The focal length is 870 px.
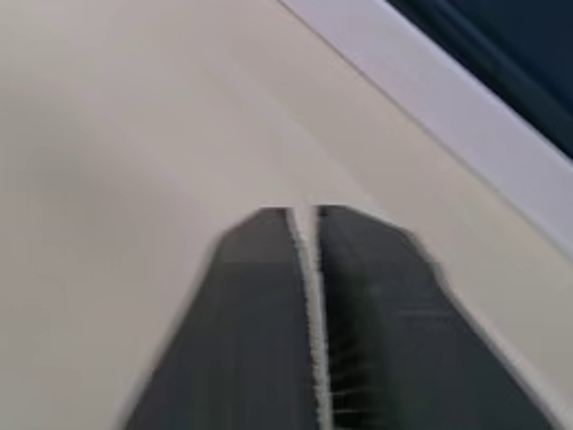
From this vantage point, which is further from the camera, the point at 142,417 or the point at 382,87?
the point at 382,87

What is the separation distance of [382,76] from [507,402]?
0.132 m

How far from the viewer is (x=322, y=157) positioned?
0.600 feet

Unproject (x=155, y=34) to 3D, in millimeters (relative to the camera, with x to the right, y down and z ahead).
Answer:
(-28, -39, 184)

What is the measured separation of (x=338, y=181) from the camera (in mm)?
181

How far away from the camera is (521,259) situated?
18.5 cm

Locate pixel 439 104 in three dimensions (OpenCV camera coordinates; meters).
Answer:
(0.033, -0.024, 0.188)

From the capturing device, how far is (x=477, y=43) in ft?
0.580

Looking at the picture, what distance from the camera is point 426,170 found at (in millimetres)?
189

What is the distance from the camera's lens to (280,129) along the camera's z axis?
0.183 metres

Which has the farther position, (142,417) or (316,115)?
(316,115)

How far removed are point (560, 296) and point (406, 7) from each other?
0.067 metres

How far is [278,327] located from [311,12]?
133mm

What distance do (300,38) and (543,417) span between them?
140mm

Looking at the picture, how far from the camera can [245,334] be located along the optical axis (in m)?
0.072

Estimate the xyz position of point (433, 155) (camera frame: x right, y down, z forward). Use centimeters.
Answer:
(3.2, -1.3, 19.2)

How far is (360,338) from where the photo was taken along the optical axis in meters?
0.072

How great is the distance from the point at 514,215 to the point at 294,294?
0.404 ft

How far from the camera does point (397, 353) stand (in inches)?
2.73
